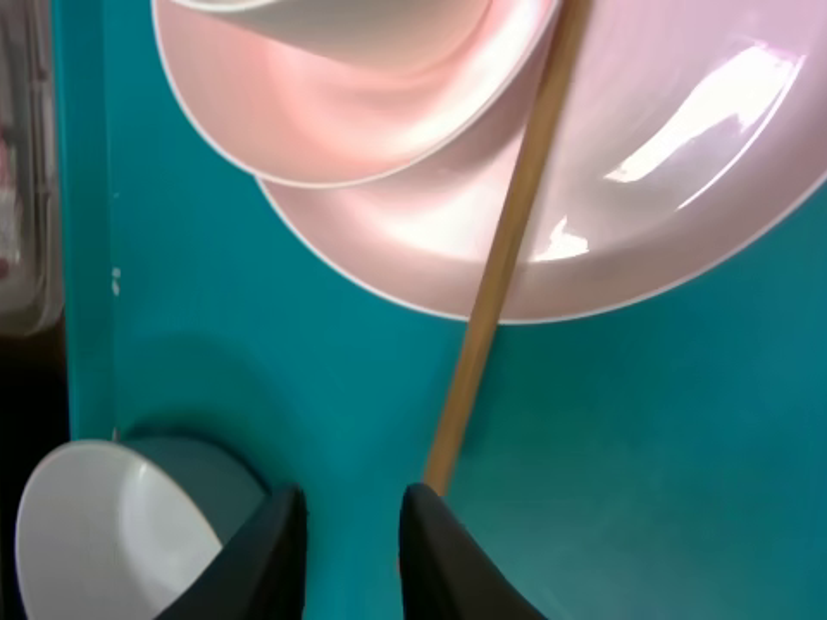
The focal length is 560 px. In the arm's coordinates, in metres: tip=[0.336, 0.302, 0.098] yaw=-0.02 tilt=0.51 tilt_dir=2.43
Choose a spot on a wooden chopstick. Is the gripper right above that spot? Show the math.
Wooden chopstick: at (503, 274)
Spot straight below the gripper: (453, 401)
Offset right in the image: about 0.012 m
Offset up in the image: about 0.036 m
Image right, in the arm's axes = (cos(yaw), sin(yaw)) = (cos(-0.02), sin(-0.02)) = (1.000, -0.020)
Image up, in the arm's axes = (-sin(yaw), cos(yaw)) = (0.020, 1.000)
Move = offset right * image right + offset up * image up = 0.012 * (1.000, -0.020) + 0.036 * (0.020, 1.000) = (0.013, 0.036) m
Target = tip + move = (0.336, 0.302) + (0.013, 0.036) = (0.349, 0.338) m
Distance to move = sqrt(0.013^2 + 0.036^2) = 0.038 m
Lined up (within 0.02 m)? 0.038 >= 0.02, so no
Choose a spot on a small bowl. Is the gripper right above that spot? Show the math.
Small bowl: at (131, 527)
Spot straight below the gripper: (453, 401)
Offset right in the image: about -0.156 m
Offset up in the image: about -0.087 m
Image right, in the arm's axes = (cos(yaw), sin(yaw)) = (cos(-0.02), sin(-0.02)) = (1.000, -0.020)
Image up, in the arm's axes = (-sin(yaw), cos(yaw)) = (0.020, 1.000)
Move = offset right * image right + offset up * image up = -0.156 * (1.000, -0.020) + (-0.087) * (0.020, 1.000) = (-0.158, -0.084) m
Target = tip + move = (0.336, 0.302) + (-0.158, -0.084) = (0.178, 0.218) m
Distance to move = sqrt((-0.158)^2 + (-0.084)^2) = 0.179 m
Lined up (within 0.02 m)? 0.179 >= 0.02, so no
